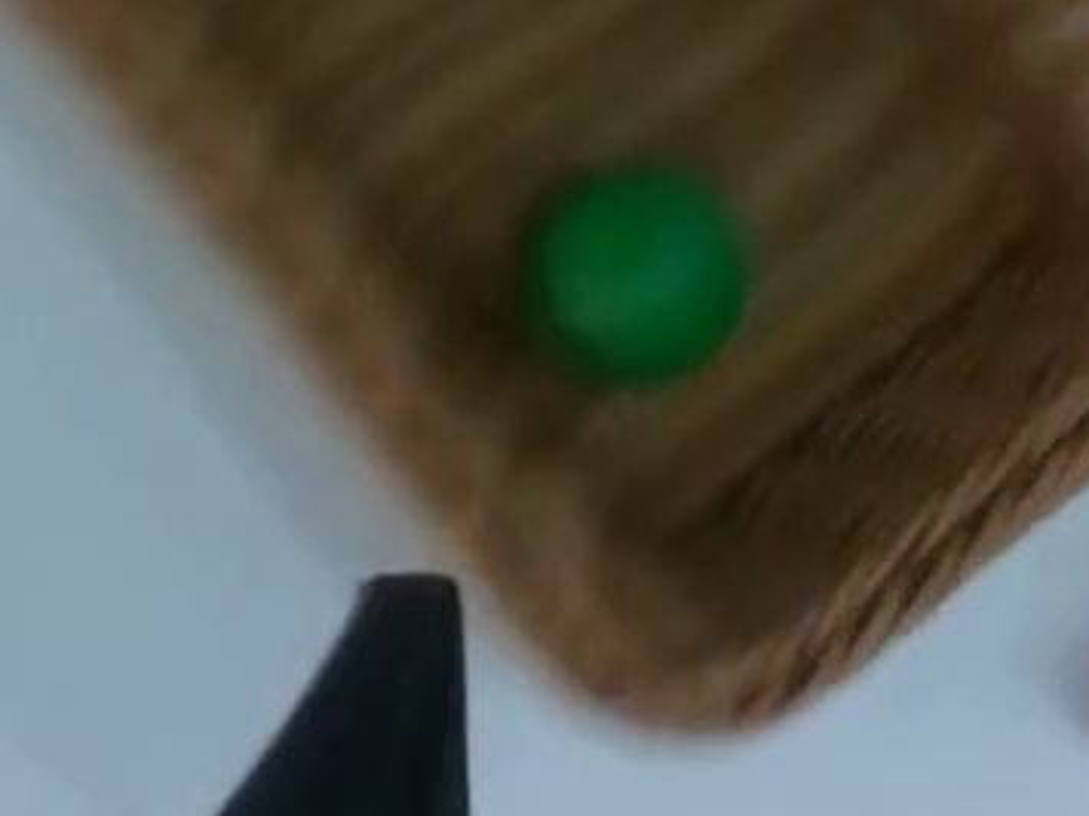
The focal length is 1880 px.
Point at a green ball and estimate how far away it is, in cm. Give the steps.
Position in the image: (636, 265)
Opposite edges: (526, 276), (750, 276)
Size in the image = 750 - 526 = 224 px
Real size ~ 4.3 cm
Distance = focal length * real size / size in the image = 1880 * 4.3 / 224 = 36.1 cm
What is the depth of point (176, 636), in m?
0.37
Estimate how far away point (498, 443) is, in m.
0.33
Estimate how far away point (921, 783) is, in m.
0.37
